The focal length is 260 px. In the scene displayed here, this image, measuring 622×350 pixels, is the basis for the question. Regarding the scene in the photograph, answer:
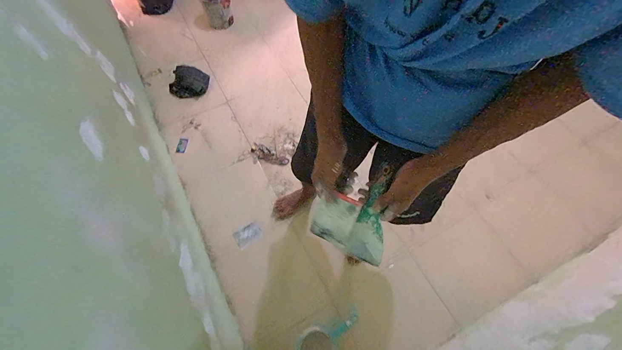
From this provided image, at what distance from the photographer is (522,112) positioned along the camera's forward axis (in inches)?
14.08

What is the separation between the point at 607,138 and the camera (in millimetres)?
1492

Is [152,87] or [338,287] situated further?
[152,87]

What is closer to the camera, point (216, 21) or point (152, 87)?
point (152, 87)

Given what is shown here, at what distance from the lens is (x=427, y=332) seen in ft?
3.569

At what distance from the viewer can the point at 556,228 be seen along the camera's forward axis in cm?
136.1

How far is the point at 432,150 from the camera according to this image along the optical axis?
0.457 m

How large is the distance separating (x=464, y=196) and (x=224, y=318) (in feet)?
4.049

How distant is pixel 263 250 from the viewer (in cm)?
121.8

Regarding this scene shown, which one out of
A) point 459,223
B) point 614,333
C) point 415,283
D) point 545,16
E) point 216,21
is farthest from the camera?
point 216,21

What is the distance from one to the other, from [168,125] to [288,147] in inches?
27.70

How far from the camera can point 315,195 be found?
129.4 centimetres

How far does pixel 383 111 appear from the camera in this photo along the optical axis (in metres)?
0.477

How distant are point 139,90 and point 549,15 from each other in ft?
5.599

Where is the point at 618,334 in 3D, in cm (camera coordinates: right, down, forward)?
(71.9, 37.3, 61.8)

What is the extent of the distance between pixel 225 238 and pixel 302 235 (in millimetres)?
353

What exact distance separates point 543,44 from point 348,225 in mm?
386

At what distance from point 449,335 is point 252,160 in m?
1.200

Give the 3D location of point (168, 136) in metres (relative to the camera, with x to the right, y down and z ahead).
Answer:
(-0.785, -0.212, 1.459)

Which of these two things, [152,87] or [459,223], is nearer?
[459,223]

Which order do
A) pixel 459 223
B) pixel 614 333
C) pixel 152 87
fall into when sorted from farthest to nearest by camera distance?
pixel 152 87
pixel 459 223
pixel 614 333

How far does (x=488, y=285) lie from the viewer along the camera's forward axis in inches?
48.05

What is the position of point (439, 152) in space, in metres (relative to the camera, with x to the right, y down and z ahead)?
(0.219, -0.038, 0.450)
